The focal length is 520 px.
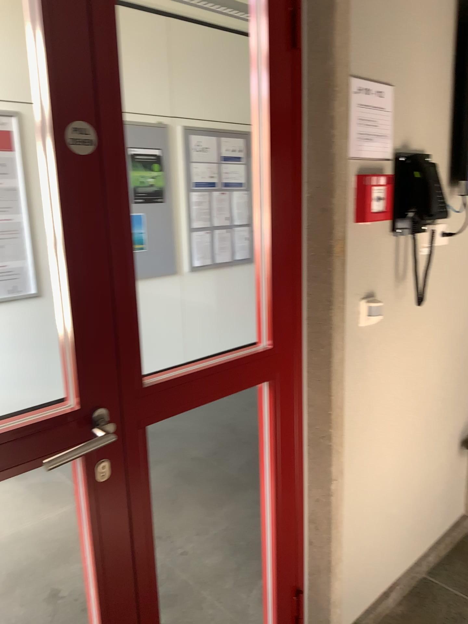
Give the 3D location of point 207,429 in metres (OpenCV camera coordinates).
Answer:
(-0.18, 0.79, 3.45)

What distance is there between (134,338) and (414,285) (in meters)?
1.12

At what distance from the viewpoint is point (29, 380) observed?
3.67 metres

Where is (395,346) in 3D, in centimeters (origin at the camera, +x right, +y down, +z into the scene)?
(55, 12, 179)

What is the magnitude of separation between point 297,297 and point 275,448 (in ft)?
1.43

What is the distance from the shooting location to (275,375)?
144 cm

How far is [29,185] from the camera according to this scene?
3484 millimetres

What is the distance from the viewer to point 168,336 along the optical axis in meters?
4.53

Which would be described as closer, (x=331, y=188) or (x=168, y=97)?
(x=331, y=188)

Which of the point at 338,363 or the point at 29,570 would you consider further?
the point at 29,570

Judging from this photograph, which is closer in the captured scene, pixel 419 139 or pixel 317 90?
pixel 317 90

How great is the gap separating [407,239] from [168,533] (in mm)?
1665

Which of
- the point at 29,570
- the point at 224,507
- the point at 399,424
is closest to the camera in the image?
the point at 399,424

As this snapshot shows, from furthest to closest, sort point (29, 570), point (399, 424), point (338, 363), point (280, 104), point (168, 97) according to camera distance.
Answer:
point (168, 97), point (29, 570), point (399, 424), point (338, 363), point (280, 104)

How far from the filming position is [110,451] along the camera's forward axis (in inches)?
43.2

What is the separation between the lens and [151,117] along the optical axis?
410 centimetres

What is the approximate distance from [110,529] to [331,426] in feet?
2.29

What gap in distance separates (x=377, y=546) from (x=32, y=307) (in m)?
2.74

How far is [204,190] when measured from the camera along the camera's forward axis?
4.56 meters

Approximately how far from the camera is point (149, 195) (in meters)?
4.20

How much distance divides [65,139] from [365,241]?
0.95 meters

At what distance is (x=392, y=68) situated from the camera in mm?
1554

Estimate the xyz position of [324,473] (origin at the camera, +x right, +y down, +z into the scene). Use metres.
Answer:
(0.27, 0.49, 1.56)
